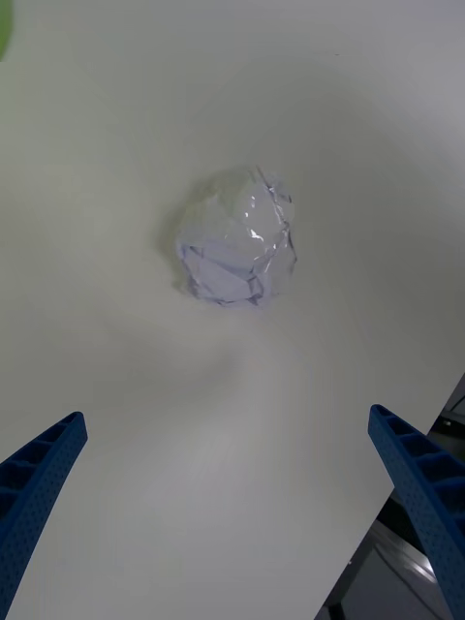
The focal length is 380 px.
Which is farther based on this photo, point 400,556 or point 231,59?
point 400,556

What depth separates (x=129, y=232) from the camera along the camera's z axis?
24.7 cm

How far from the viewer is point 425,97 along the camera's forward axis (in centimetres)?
30.8

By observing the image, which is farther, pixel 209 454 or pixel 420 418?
pixel 420 418

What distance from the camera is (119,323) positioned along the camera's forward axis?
0.24 meters

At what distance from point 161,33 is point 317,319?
229mm

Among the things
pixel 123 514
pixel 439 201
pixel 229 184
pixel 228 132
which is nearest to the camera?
pixel 229 184

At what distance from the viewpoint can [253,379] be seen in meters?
0.26

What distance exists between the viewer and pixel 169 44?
26.5 centimetres

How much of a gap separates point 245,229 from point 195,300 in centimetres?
7.4

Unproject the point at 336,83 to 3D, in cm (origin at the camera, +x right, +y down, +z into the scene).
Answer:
(8.1, -17.6, 29.1)

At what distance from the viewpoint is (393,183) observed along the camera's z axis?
294 millimetres

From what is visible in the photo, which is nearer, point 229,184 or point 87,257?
point 229,184

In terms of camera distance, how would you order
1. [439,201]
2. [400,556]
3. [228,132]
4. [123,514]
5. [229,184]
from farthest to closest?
[400,556] → [439,201] → [228,132] → [123,514] → [229,184]

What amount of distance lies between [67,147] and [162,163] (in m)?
0.06

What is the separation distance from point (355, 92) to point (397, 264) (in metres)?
0.14

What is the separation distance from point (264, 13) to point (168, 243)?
0.20 meters

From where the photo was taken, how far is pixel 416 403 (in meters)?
0.28

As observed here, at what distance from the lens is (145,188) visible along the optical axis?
25.2 centimetres

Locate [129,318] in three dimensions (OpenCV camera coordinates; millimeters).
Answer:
(-65, 4, 242)

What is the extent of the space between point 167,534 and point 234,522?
43 mm

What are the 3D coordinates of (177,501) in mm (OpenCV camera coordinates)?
(-34, 119, 238)

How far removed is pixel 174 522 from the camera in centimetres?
23.7
